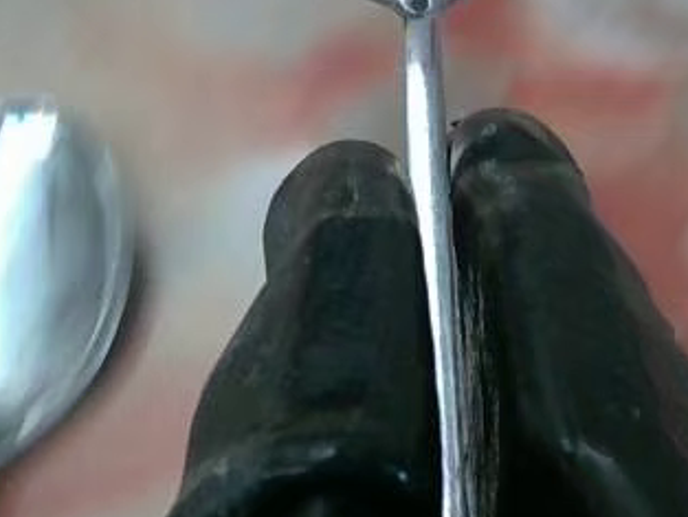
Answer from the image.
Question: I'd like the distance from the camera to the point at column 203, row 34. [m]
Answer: about 0.197 meters

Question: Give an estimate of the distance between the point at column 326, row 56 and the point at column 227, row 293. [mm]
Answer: about 64 millimeters

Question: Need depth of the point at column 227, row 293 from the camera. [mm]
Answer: about 153 millimeters

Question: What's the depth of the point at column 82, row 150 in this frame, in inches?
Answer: about 6.2 inches

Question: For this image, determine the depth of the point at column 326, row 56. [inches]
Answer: about 7.5 inches

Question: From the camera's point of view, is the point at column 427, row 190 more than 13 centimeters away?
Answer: no

